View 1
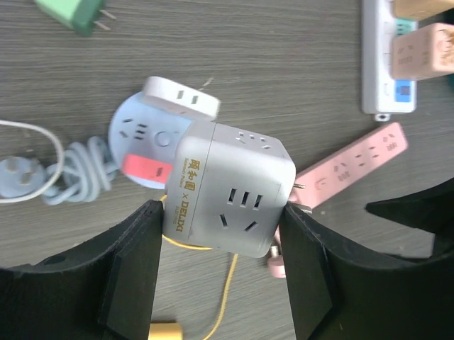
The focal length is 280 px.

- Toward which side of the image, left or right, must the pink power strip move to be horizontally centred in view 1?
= left
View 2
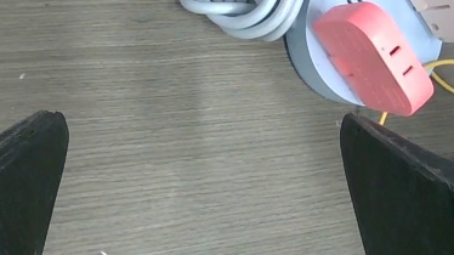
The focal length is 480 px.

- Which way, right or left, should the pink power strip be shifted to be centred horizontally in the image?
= left
